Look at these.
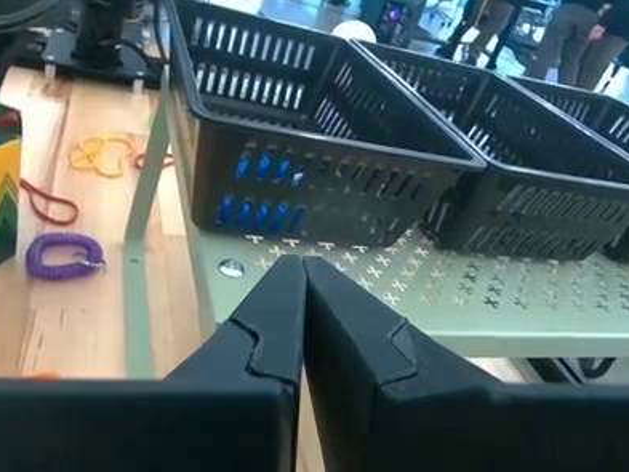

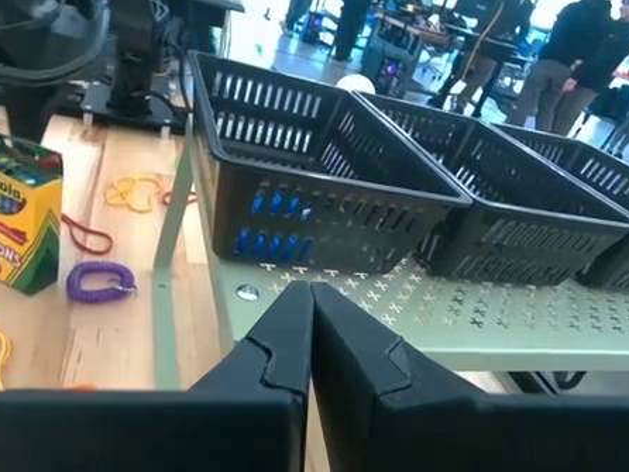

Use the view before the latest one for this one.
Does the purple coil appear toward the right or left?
left
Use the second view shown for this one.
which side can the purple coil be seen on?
left
